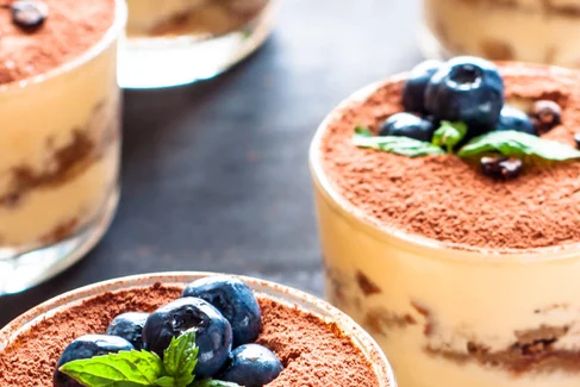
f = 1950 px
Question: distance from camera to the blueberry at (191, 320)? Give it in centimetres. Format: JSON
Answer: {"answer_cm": 36.8}

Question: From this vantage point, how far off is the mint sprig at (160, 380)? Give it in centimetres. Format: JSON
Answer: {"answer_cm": 36.5}

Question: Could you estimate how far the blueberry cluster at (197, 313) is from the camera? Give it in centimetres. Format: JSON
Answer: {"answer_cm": 36.9}

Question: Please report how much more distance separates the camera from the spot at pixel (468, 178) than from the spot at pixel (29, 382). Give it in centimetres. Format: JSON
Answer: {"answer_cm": 6.8}

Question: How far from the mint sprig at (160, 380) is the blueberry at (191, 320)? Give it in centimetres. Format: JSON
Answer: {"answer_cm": 1.3}

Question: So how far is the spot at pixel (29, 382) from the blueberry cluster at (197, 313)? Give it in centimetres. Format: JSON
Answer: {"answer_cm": 3.5}

